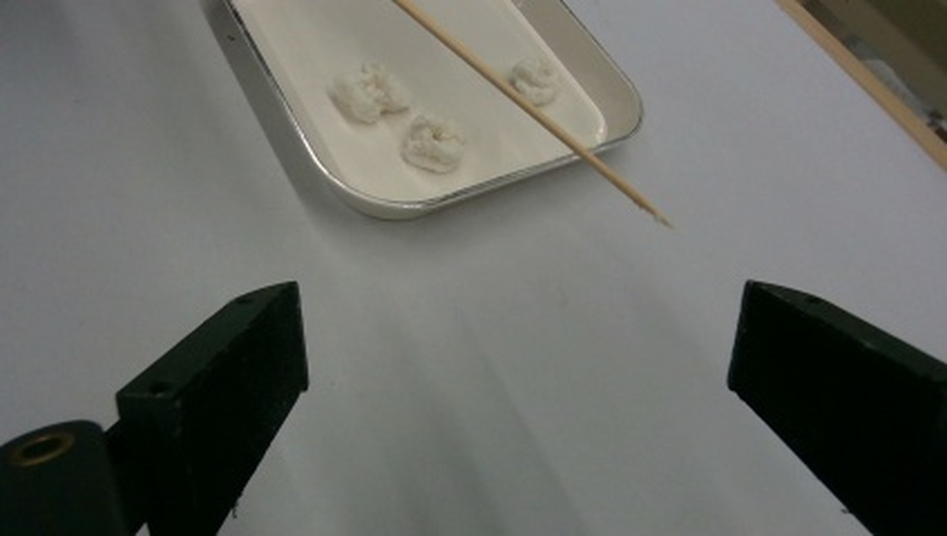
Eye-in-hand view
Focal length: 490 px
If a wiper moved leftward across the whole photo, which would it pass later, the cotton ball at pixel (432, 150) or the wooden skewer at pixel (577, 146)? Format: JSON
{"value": "the cotton ball"}

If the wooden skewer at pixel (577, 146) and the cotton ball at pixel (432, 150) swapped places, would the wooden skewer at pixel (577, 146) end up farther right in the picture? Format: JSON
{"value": "no"}

